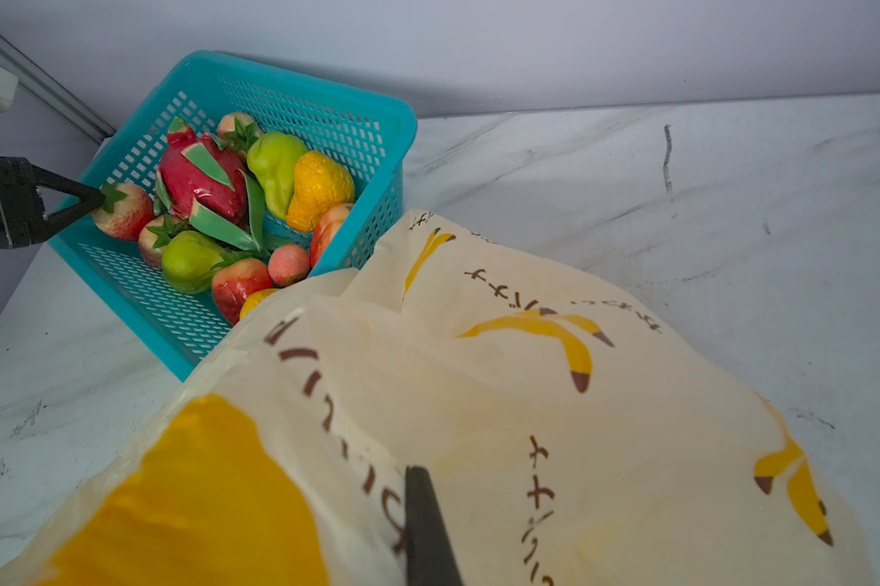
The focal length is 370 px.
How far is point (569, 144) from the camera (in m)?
0.365
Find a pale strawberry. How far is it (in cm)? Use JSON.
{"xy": [124, 218], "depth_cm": 39.9}
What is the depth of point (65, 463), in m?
0.397
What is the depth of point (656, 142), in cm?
33.9
